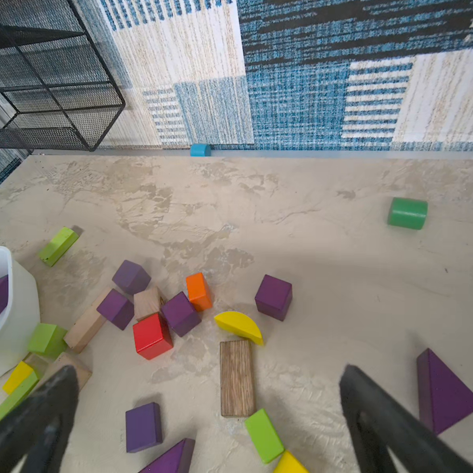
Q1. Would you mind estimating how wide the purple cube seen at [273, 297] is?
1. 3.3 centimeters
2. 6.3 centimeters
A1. 1

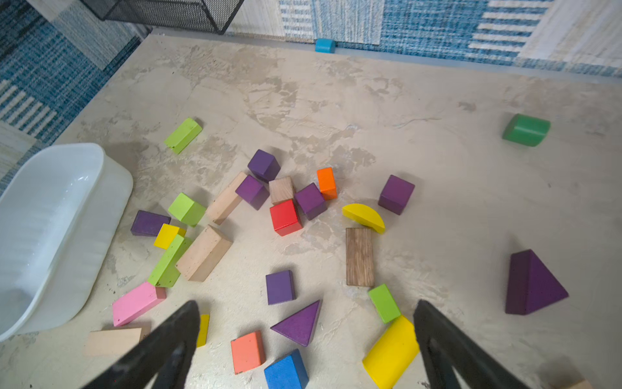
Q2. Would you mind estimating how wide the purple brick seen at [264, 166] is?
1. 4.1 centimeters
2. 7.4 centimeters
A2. 1

